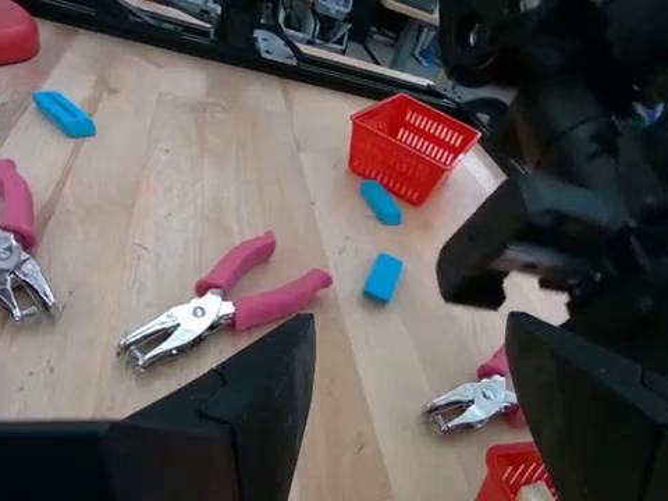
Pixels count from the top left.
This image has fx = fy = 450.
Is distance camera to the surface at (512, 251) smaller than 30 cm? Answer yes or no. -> yes
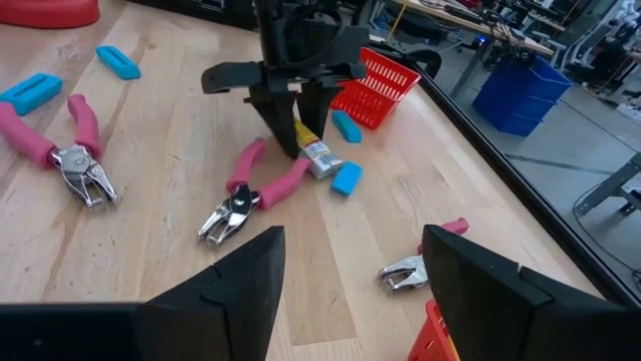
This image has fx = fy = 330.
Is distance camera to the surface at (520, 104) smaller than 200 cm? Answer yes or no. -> no
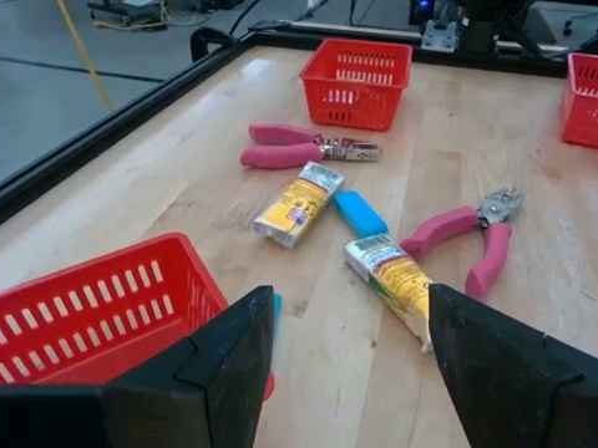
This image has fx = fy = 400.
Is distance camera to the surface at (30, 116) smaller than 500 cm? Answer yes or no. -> yes
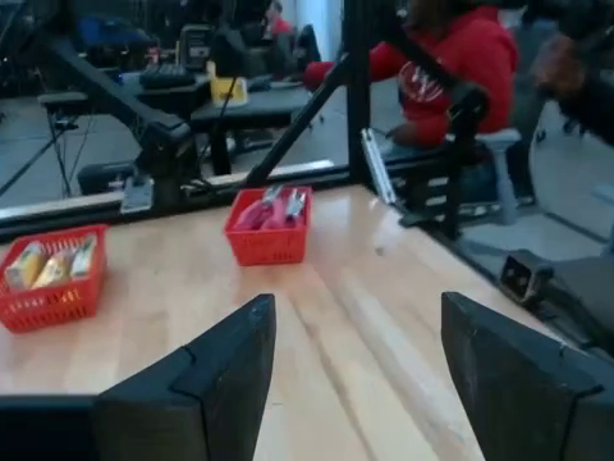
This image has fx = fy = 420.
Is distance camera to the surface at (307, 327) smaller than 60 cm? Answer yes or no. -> yes
